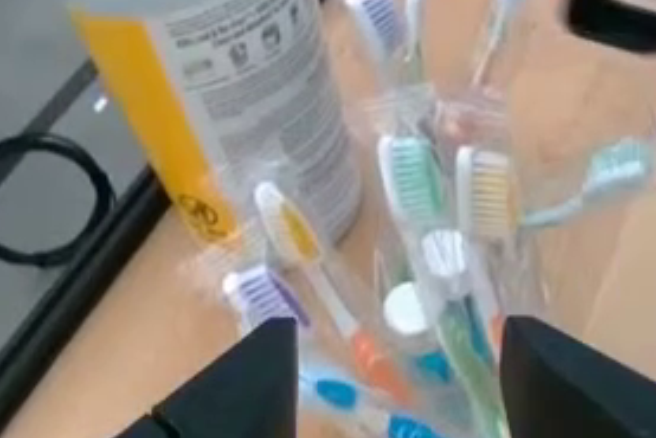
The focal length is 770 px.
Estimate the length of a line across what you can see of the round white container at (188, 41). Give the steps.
True span ≈ 9.5 cm
Opposite edges: (97, 64), (318, 10)
Apparent span = √((318 − 97)² + (64 − 10)²) = 228 px
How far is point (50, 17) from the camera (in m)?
2.136
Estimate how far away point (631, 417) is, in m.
0.073
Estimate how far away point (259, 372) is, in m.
0.086
